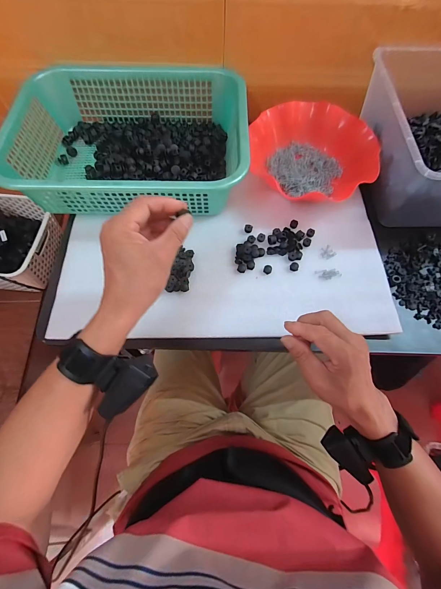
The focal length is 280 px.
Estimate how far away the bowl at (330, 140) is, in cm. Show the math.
Opposite edges: (249, 149), (380, 149)
Real span: about 23.8 cm
Span in the image = 380 - 249 = 131 px
Depth = focal length * real span / span in the image = 280 * 23.8 / 131 = 50.9 cm
